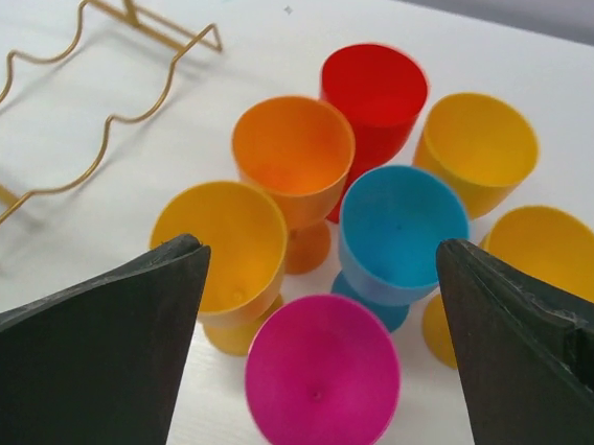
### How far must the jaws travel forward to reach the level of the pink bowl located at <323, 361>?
2.4 cm along the approach axis.

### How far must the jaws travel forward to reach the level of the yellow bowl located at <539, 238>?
8.7 cm along the approach axis.

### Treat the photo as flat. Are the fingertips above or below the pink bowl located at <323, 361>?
The fingertips appear above the pink bowl located at <323, 361> in the photo.

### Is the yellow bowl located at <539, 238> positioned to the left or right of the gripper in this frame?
Easy: right.

